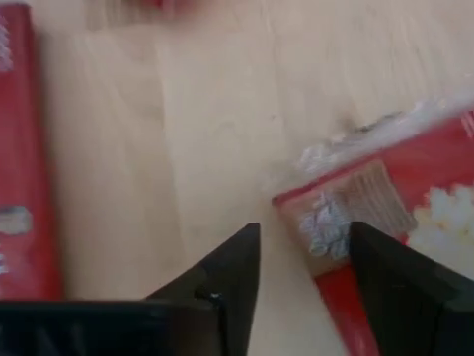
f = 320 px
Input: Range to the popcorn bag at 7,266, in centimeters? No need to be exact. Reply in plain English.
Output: The depth of the popcorn bag at 7,266 is 12 cm.
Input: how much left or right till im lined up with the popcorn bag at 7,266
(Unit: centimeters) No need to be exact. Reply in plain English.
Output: With respect to the gripper tips, the lateral displacement of the popcorn bag at 7,266 is 11 cm left.
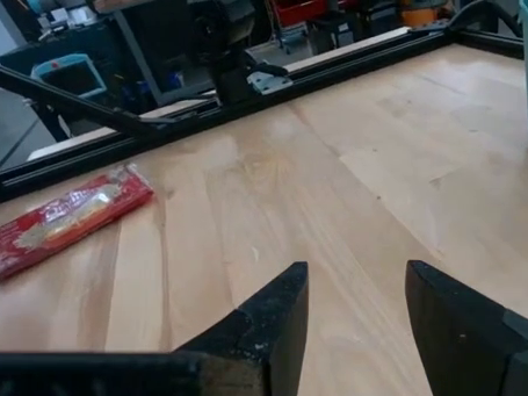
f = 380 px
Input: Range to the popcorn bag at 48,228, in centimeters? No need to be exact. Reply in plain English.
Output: The depth of the popcorn bag at 48,228 is 38 cm.
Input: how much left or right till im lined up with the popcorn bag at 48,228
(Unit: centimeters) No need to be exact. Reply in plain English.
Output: With respect to the gripper tips, the lateral displacement of the popcorn bag at 48,228 is 29 cm left.
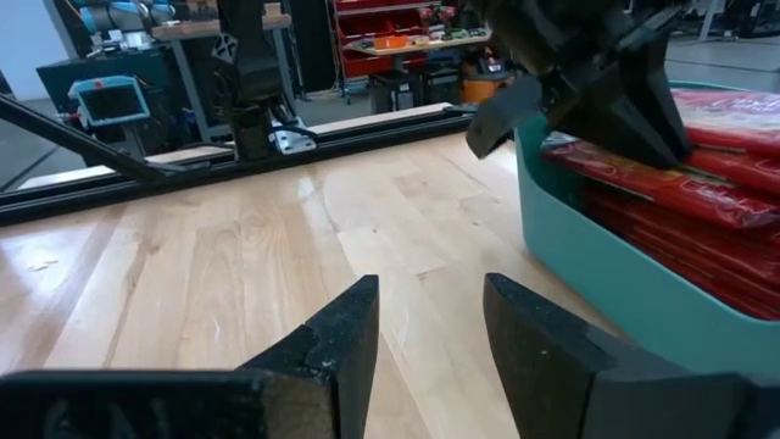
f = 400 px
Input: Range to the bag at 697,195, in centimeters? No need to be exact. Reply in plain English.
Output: The depth of the bag at 697,195 is 22 cm.
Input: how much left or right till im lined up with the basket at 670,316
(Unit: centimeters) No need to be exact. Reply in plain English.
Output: With respect to the gripper tips, the lateral displacement of the basket at 670,316 is 14 cm right.
